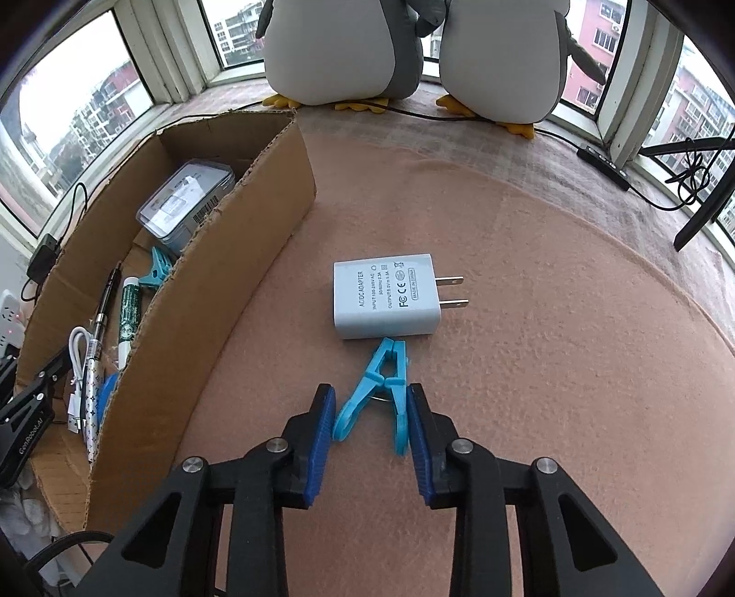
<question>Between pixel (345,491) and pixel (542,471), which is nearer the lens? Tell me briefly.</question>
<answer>Pixel (542,471), it seems.</answer>
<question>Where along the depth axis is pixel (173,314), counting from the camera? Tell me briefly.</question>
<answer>Around 9.1 cm.</answer>
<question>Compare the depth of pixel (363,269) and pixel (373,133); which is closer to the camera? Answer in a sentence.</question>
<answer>Pixel (363,269) is closest.</answer>
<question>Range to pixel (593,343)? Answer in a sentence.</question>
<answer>The camera is 13.0 cm from pixel (593,343).</answer>
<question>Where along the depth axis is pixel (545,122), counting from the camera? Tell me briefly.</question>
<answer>About 22.4 cm from the camera.</answer>
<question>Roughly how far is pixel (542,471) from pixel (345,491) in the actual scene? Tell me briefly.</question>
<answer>Around 8.7 cm.</answer>
